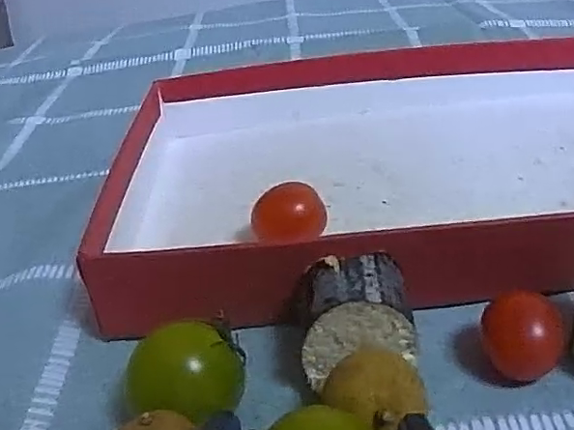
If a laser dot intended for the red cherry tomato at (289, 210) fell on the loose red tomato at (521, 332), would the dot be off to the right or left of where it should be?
right
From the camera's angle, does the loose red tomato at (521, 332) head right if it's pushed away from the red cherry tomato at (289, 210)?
yes
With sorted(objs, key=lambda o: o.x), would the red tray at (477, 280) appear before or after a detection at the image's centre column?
after
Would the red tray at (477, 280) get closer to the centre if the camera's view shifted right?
yes
